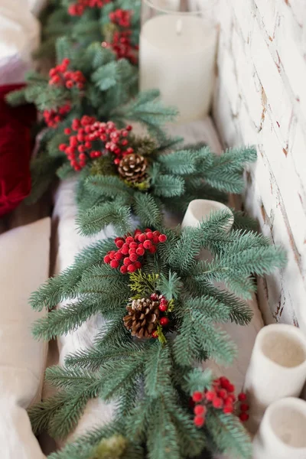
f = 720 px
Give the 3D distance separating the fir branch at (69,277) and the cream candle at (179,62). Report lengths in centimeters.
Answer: 52
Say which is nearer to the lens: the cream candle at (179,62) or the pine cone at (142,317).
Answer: pine cone
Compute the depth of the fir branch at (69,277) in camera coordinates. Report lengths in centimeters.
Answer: 103
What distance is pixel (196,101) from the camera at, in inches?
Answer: 55
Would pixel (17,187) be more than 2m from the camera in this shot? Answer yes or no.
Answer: No.
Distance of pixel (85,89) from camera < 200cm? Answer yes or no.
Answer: Yes.
